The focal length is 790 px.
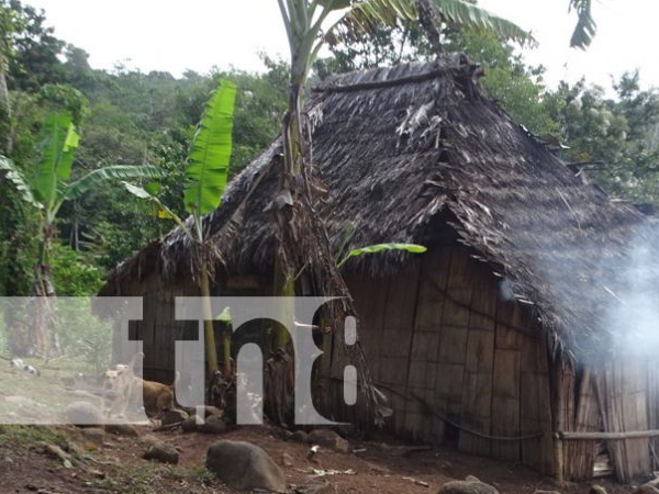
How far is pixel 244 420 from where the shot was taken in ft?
22.5

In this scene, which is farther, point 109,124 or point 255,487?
point 109,124

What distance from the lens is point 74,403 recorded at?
6.63 m

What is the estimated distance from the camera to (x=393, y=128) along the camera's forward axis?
9403 millimetres

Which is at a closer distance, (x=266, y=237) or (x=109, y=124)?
(x=266, y=237)

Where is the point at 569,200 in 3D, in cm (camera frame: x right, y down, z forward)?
(281, -55, 915)

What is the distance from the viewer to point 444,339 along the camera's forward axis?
7.57 meters

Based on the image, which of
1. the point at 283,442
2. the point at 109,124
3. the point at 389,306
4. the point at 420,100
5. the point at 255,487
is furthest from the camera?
the point at 109,124

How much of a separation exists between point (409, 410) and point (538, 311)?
6.18 ft

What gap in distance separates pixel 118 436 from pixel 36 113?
699 cm

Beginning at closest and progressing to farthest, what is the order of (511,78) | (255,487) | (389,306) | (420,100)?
(255,487) < (389,306) < (420,100) < (511,78)

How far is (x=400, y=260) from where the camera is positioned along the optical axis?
732 cm

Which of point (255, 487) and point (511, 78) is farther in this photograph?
point (511, 78)

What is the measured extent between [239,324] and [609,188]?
12.0 meters

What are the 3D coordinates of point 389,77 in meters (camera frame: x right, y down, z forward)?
(0.80, -2.28, 10.54)

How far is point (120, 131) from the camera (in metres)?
22.9

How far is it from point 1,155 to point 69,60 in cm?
2705

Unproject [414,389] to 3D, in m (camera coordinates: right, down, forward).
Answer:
(0.84, 1.40, 7.72)

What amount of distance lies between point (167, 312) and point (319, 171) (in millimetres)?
2859

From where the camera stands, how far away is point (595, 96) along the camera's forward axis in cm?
1890

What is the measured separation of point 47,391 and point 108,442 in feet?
6.38

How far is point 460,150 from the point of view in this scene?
8398 millimetres

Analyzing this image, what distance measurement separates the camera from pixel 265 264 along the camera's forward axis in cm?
836
